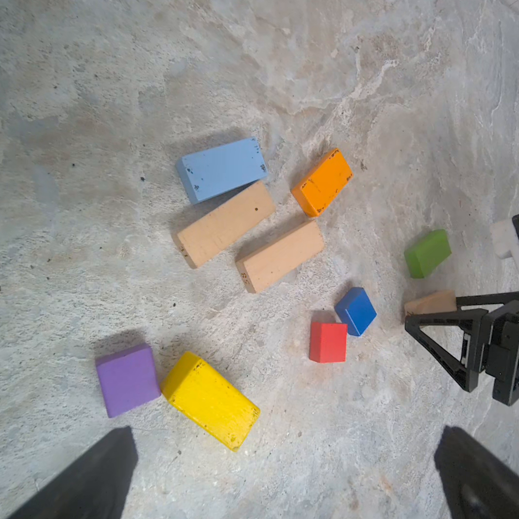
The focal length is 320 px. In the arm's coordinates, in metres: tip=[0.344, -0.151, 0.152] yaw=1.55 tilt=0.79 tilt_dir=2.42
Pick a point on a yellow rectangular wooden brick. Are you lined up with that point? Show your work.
Yellow rectangular wooden brick: at (209, 400)
Spot straight below the gripper: (161, 362)
Gap right in the picture ~ 0.022 m
Gap up in the picture ~ -0.020 m
Picture right, in the arm's axes = (cos(yaw), sin(yaw)) = (cos(1.55), sin(1.55)) = (0.021, 1.000)
Picture up, in the arm's axes = (-sin(yaw), cos(yaw)) = (-1.000, 0.021)
Move = gap right * picture right + gap up * picture up = 0.022 * (0.021, 1.000) + (-0.020) * (-1.000, 0.021) = (0.020, 0.022) m
Goal = tip + move = (0.344, -0.151) + (0.020, 0.022) = (0.364, -0.129) m
Distance to move = sqrt(0.020**2 + 0.022**2) = 0.030 m
Lined up (within 0.02 m)? 0.030 >= 0.02, so no
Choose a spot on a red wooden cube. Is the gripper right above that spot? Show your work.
Red wooden cube: at (327, 342)
Spot straight below the gripper: (161, 362)
Gap right in the picture ~ 0.129 m
Gap up in the picture ~ 0.004 m
Picture right, in the arm's axes = (cos(yaw), sin(yaw)) = (cos(1.55), sin(1.55)) = (0.021, 1.000)
Picture up, in the arm's axes = (-sin(yaw), cos(yaw)) = (-1.000, 0.021)
Move = gap right * picture right + gap up * picture up = 0.129 * (0.021, 1.000) + 0.004 * (-1.000, 0.021) = (-0.001, 0.129) m
Goal = tip + move = (0.344, -0.151) + (-0.001, 0.129) = (0.343, -0.022) m
Distance to move = sqrt((-0.001)**2 + 0.129**2) = 0.129 m
Lined up (within 0.02 m)? 0.129 >= 0.02, so no
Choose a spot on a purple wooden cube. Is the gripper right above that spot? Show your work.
Purple wooden cube: at (128, 379)
Spot straight below the gripper: (161, 362)
Gap right in the picture ~ -0.021 m
Gap up in the picture ~ -0.004 m
Picture right, in the arm's axes = (cos(yaw), sin(yaw)) = (cos(1.55), sin(1.55)) = (0.021, 1.000)
Picture up, in the arm's axes = (-sin(yaw), cos(yaw)) = (-1.000, 0.021)
Move = gap right * picture right + gap up * picture up = -0.021 * (0.021, 1.000) + (-0.004) * (-1.000, 0.021) = (0.004, -0.021) m
Goal = tip + move = (0.344, -0.151) + (0.004, -0.021) = (0.348, -0.172) m
Distance to move = sqrt(0.004**2 + (-0.021)**2) = 0.021 m
Lined up (within 0.02 m)? 0.021 >= 0.02, so no
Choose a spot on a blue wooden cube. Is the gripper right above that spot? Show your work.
Blue wooden cube: at (357, 310)
Spot straight below the gripper: (161, 362)
Gap right in the picture ~ 0.162 m
Gap up in the picture ~ 0.026 m
Picture right, in the arm's axes = (cos(yaw), sin(yaw)) = (cos(1.55), sin(1.55)) = (0.021, 1.000)
Picture up, in the arm's axes = (-sin(yaw), cos(yaw)) = (-1.000, 0.021)
Move = gap right * picture right + gap up * picture up = 0.162 * (0.021, 1.000) + 0.026 * (-1.000, 0.021) = (-0.023, 0.163) m
Goal = tip + move = (0.344, -0.151) + (-0.023, 0.163) = (0.321, 0.012) m
Distance to move = sqrt((-0.023)**2 + 0.163**2) = 0.165 m
Lined up (within 0.02 m)? 0.165 >= 0.02, so no
